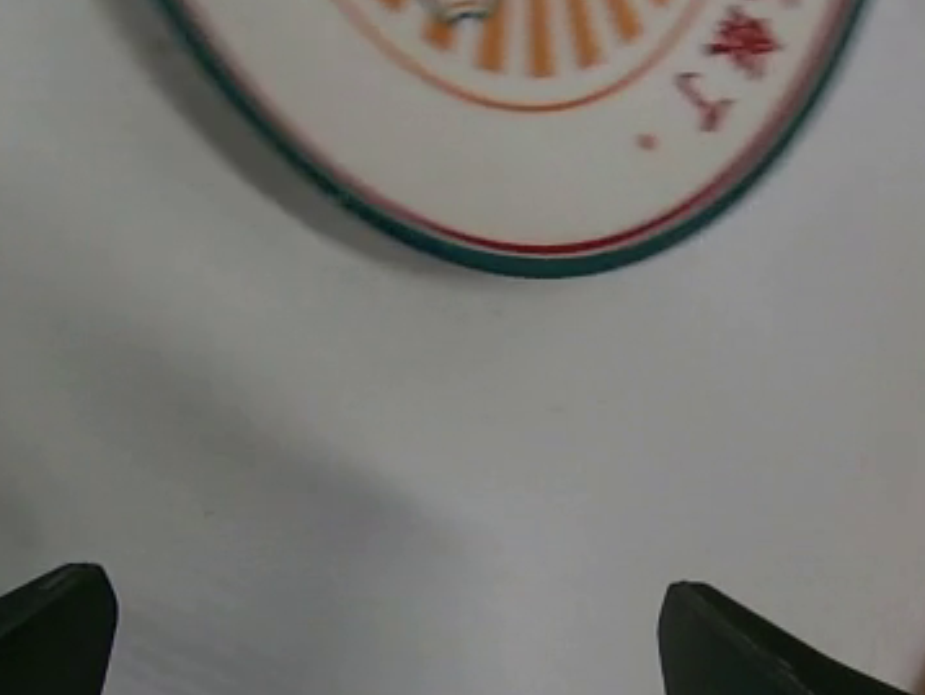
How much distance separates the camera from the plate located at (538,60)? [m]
0.218 metres
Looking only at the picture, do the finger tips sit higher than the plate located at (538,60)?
No
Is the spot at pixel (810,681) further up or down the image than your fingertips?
Down
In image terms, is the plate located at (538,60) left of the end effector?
No
